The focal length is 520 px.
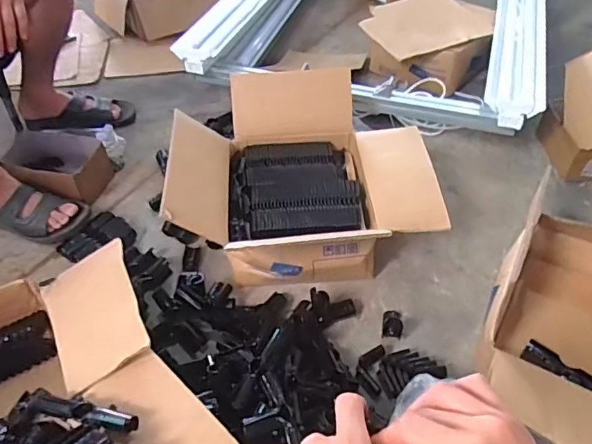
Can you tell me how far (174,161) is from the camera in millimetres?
946

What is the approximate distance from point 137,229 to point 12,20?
45.3 cm

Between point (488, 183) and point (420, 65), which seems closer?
point (488, 183)

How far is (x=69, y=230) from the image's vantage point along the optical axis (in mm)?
1077

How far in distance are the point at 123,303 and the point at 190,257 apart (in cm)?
29.4

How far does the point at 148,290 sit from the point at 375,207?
0.457m

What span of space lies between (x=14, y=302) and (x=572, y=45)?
1.793m

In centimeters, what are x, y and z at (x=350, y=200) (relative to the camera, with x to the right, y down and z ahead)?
(10.9, -4.3, 102.4)

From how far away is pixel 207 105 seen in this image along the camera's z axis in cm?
151.4

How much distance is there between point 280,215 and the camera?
101.8cm

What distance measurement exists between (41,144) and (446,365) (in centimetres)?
104.0

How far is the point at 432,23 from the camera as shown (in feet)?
4.766

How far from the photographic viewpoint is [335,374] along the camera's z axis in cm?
80.7

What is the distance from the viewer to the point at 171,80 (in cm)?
150.6

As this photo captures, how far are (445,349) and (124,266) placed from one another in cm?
56.6

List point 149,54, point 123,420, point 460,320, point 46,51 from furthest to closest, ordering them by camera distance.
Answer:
point 149,54 > point 46,51 > point 460,320 > point 123,420

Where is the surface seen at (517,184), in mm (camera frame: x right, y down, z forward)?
(521, -87, 1214)

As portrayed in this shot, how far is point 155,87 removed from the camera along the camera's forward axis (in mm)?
1479

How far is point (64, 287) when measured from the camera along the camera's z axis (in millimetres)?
847

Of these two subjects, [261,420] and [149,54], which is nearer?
[261,420]

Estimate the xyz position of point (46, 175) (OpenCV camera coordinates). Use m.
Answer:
(-0.526, -0.099, 1.103)

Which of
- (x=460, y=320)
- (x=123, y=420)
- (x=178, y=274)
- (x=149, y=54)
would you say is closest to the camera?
(x=123, y=420)

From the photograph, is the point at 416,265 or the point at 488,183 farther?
the point at 488,183
